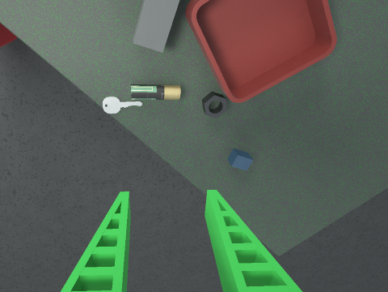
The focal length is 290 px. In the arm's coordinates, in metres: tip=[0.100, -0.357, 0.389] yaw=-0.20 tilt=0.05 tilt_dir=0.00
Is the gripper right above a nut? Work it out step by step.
Nut: pixel (218, 109)
Going straight down, the gripper lands at: (144, 64)
Error right in the image ≈ 0.111 m
Error up in the image ≈ -0.067 m
Image right, in the arm's axes = (cos(yaw), sin(yaw)) = (cos(-0.20), sin(-0.20)) = (0.980, -0.199)
Image up, in the arm's axes = (-sin(yaw), cos(yaw)) = (0.199, 0.980)
Move = error right × image right + error up × image up = 0.111 × (0.980, -0.199) + (-0.067) × (0.199, 0.980) = (0.095, -0.088) m
New position = tip + move = (0.100, -0.357) + (0.095, -0.088) = (0.195, -0.445) m
Distance to move = √(0.095² + (-0.088)²) = 0.129 m
Lined up (within 0.02 m)? 0.129 ≥ 0.02, so no
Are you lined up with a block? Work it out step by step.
Block: pixel (154, 24)
Going straight down, the gripper lands at: (144, 64)
Error right in the image ≈ 0.012 m
Error up in the image ≈ 0.057 m
Image right, in the arm's axes = (cos(yaw), sin(yaw)) = (cos(-0.20), sin(-0.20)) = (0.980, -0.199)
Image up, in the arm's axes = (-sin(yaw), cos(yaw)) = (0.199, 0.980)
Move = error right × image right + error up × image up = 0.012 × (0.980, -0.199) + 0.057 × (0.199, 0.980) = (0.023, 0.053) m
New position = tip + move = (0.100, -0.357) + (0.023, 0.053) = (0.123, -0.304) m
Distance to move = √(0.023² + 0.053²) = 0.058 m
Lined up (within 0.02 m)? 0.058 ≥ 0.02, so no
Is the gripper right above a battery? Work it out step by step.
Battery: pixel (155, 92)
Going straight down, the gripper lands at: (144, 64)
Error right in the image ≈ 0.014 m
Error up in the image ≈ -0.033 m
Image right, in the arm's axes = (cos(yaw), sin(yaw)) = (cos(-0.20), sin(-0.20)) = (0.980, -0.199)
Image up, in the arm's axes = (-sin(yaw), cos(yaw)) = (0.199, 0.980)
Move = error right × image right + error up × image up = 0.014 × (0.980, -0.199) + (-0.033) × (0.199, 0.980) = (0.007, -0.035) m
New position = tip + move = (0.100, -0.357) + (0.007, -0.035) = (0.107, -0.392) m
Distance to move = √(0.007² + (-0.035)²) = 0.036 m
Lined up (within 0.02 m)? 0.036 ≥ 0.02, so no
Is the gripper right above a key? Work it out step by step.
Key: pixel (116, 104)
Going straight down, the gripper lands at: (144, 64)
Error right in the image ≈ -0.042 m
Error up in the image ≈ -0.055 m
Image right, in the arm's axes = (cos(yaw), sin(yaw)) = (cos(-0.20), sin(-0.20)) = (0.980, -0.199)
Image up, in the arm's axes = (-sin(yaw), cos(yaw)) = (0.199, 0.980)
Move = error right × image right + error up × image up = -0.042 × (0.980, -0.199) + (-0.055) × (0.199, 0.980) = (-0.052, -0.046) m
New position = tip + move = (0.100, -0.357) + (-0.052, -0.046) = (0.048, -0.403) m
Distance to move = √((-0.052)² + (-0.046)²) = 0.069 m
Lined up (within 0.02 m)? 0.069 ≥ 0.02, so no
